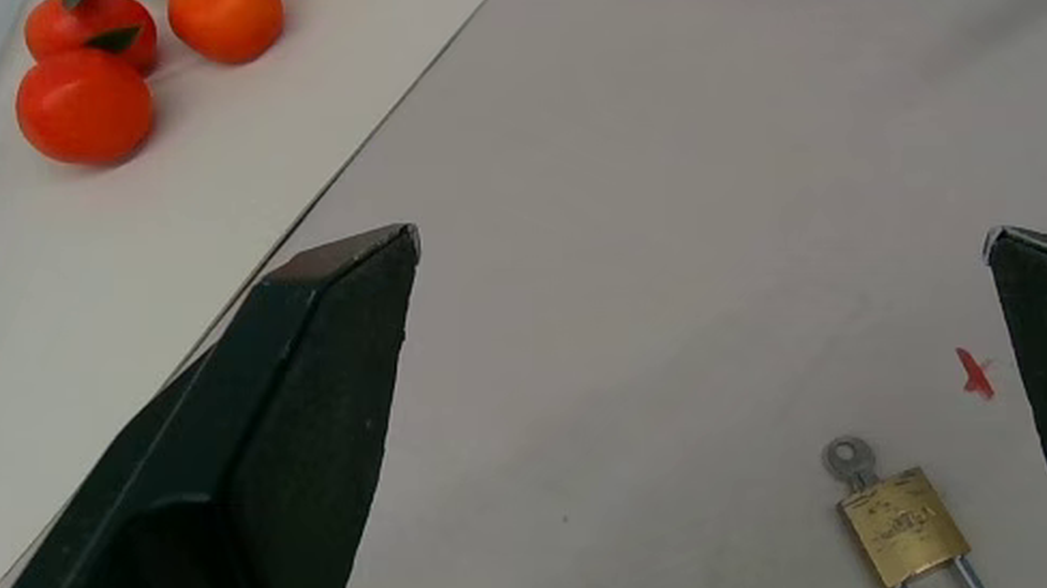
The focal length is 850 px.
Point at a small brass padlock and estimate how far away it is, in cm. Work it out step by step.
Position in the image: (897, 516)
Edge pixels: (872, 562), (950, 517)
Span in pixels = sqrt((950 - 872)**2 + (562 - 517)**2) = 90 px
Physical span ~ 2.2 cm
Depth = focal length * physical span / span in pixels = 850 * 2.2 / 90 = 20.8 cm
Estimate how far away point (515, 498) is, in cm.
21.8
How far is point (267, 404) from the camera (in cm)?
6.4
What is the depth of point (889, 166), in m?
0.274
